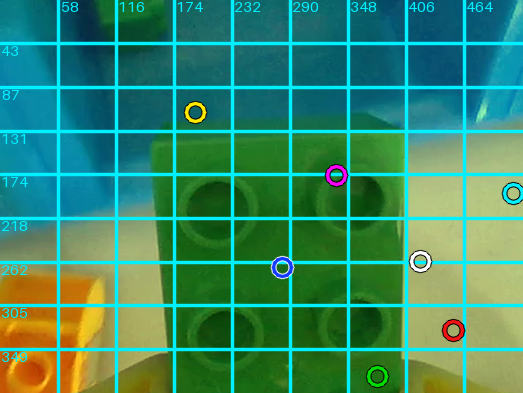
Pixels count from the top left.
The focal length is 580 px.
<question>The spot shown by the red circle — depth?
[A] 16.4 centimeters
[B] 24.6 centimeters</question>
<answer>B</answer>
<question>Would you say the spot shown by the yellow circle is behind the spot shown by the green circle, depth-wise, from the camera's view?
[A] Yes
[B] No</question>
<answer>A</answer>
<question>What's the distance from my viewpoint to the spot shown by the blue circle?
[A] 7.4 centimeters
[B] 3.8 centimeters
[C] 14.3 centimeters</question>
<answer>A</answer>
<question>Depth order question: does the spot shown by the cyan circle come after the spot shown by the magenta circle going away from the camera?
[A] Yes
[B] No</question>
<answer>A</answer>
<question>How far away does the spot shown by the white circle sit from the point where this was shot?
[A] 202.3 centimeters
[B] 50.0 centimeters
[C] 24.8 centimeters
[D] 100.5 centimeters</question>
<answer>C</answer>
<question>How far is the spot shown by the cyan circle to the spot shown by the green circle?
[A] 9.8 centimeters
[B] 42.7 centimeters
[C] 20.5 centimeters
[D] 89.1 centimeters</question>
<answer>C</answer>
